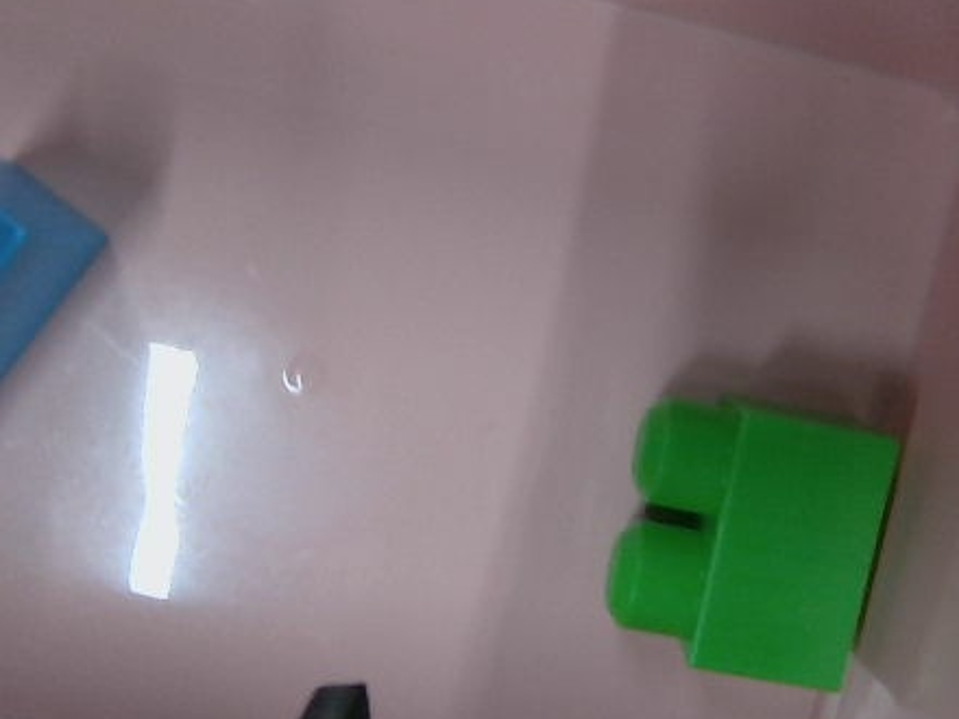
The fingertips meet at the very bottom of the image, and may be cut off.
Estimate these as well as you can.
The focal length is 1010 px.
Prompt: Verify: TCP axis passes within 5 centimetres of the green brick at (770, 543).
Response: Yes

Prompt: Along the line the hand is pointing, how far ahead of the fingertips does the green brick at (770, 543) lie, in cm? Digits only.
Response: 7.9

